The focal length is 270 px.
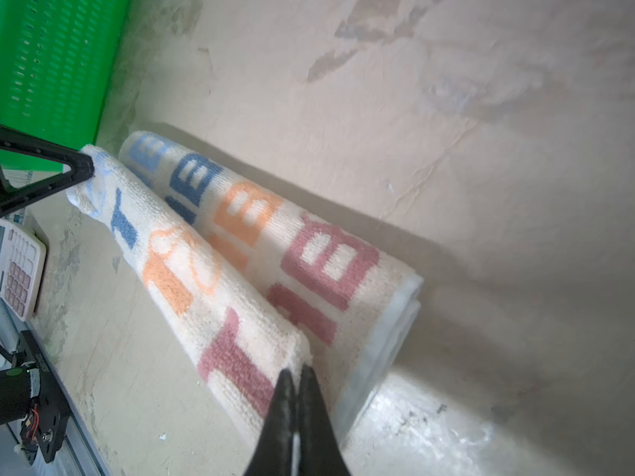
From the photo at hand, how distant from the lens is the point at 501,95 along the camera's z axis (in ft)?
0.41

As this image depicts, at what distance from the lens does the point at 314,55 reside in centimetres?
17.2

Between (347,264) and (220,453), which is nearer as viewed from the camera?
(347,264)

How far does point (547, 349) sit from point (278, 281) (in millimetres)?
114

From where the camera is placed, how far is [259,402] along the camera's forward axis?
101mm

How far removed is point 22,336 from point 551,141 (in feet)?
2.09

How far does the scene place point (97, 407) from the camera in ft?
0.89

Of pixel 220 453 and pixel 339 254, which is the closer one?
pixel 339 254

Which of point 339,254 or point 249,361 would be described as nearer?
point 249,361

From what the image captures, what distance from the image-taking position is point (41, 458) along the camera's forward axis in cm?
32.6

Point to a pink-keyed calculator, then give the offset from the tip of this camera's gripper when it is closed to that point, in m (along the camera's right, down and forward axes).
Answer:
(12,268), offset (-0.479, -0.004, 0.293)

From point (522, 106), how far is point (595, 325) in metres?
0.08

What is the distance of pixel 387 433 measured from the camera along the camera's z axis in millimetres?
136

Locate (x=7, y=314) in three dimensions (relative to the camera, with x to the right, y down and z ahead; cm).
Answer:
(-57.3, 13.3, 44.8)

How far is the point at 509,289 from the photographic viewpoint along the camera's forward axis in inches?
4.66

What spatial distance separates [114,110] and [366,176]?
1.092ft

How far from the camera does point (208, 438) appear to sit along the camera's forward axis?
19.2 cm

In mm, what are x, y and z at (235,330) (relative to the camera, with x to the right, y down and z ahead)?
(-36, 37, 113)
